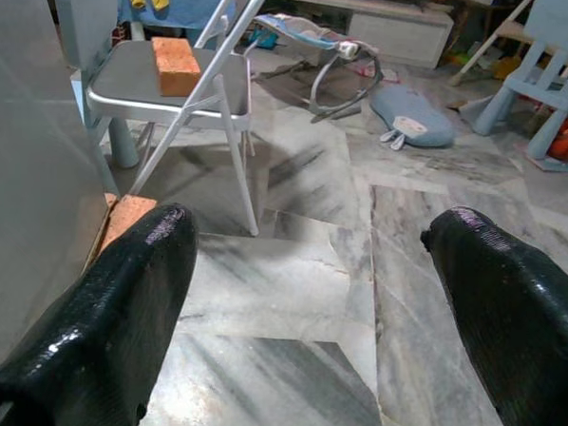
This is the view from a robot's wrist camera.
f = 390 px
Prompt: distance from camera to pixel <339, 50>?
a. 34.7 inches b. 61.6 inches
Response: b

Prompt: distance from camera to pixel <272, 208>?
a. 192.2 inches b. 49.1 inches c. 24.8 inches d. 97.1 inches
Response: b

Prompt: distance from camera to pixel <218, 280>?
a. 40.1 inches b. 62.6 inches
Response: a

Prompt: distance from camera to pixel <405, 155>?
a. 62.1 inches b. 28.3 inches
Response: a

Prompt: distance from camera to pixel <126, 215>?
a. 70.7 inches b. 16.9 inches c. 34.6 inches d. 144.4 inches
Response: c

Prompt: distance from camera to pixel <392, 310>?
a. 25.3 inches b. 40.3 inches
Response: b

